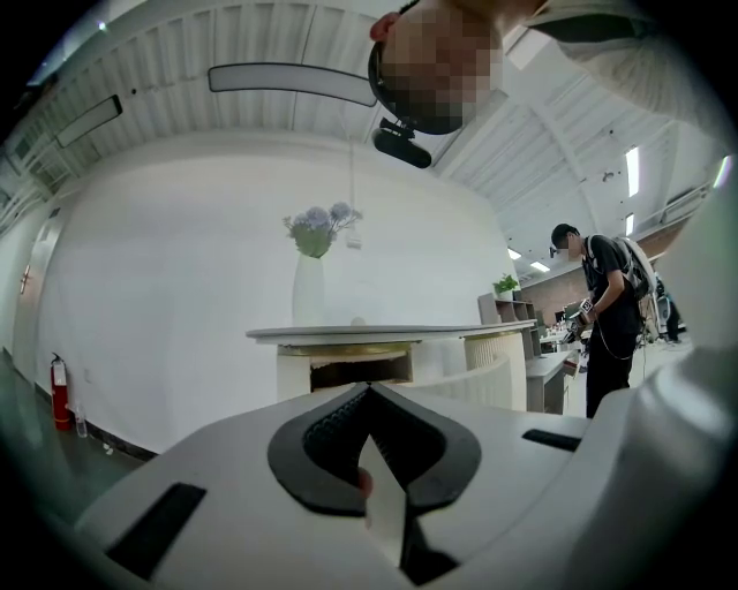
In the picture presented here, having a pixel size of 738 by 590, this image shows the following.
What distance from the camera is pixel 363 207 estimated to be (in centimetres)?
115.3

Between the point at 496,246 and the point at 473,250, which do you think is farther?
the point at 496,246

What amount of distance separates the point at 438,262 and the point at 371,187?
2.603 ft

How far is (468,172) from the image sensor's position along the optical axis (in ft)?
5.749

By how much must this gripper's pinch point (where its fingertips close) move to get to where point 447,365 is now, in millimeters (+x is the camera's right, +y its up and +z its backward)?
(494, -395, -891)

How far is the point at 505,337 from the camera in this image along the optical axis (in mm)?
619

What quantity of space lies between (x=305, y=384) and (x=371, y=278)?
0.763 metres

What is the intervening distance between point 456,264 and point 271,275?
132.4 centimetres

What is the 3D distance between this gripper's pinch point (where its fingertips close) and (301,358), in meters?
0.282

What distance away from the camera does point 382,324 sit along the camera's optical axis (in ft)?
3.134

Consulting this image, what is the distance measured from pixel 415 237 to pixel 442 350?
82.1 cm

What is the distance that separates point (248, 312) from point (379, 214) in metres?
1.039

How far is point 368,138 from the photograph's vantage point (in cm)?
139.9

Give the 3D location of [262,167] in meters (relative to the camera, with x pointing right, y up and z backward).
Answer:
(-0.770, 0.927, -0.970)

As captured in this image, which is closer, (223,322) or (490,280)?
(223,322)

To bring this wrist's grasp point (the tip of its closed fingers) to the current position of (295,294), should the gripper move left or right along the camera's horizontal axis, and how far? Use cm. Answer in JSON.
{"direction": "left", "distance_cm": 16.9}

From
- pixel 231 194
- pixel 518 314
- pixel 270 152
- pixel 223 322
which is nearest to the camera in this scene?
pixel 223 322

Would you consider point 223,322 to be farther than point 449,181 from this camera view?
No

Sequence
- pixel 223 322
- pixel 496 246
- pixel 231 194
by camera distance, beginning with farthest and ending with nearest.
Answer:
pixel 496 246 > pixel 231 194 > pixel 223 322

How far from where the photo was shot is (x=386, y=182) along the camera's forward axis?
133.3cm

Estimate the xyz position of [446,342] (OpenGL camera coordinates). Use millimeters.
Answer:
(505, -308, -1048)

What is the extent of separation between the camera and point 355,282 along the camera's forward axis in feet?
3.190

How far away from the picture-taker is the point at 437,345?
3.334ft

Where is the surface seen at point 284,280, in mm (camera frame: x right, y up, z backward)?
(-434, 76, -838)

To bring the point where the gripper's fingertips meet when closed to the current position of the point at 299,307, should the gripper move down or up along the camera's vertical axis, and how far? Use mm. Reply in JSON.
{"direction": "up", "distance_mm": 28}

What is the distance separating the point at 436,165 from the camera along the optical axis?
1686mm

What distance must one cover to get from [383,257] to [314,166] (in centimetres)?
91.2
